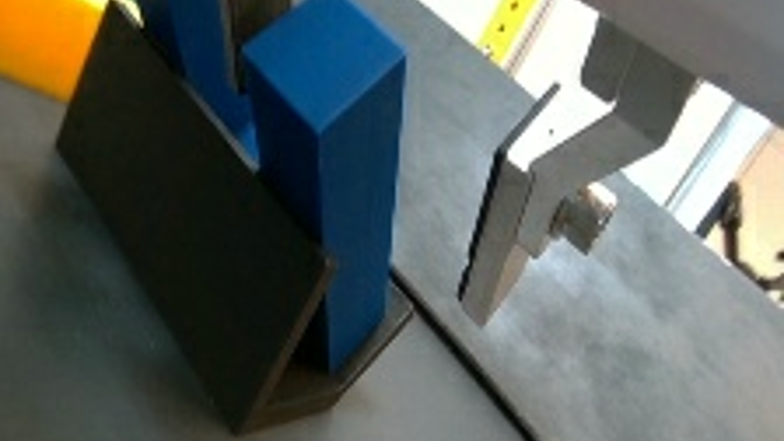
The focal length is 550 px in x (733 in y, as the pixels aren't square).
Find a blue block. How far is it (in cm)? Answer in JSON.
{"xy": [323, 78], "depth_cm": 13.3}
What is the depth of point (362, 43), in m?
0.138
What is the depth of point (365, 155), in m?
0.147
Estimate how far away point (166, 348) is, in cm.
16.9
